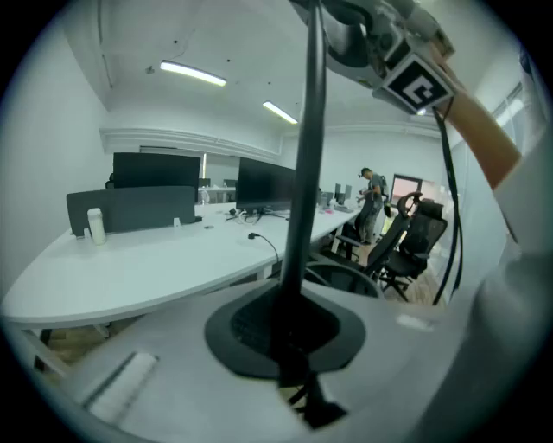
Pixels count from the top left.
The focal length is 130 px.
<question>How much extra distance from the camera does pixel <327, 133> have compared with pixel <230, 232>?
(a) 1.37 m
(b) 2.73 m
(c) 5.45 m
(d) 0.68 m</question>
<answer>b</answer>
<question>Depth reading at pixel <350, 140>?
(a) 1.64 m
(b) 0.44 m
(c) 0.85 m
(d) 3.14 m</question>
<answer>d</answer>
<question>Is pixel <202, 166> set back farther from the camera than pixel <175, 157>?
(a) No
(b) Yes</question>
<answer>b</answer>
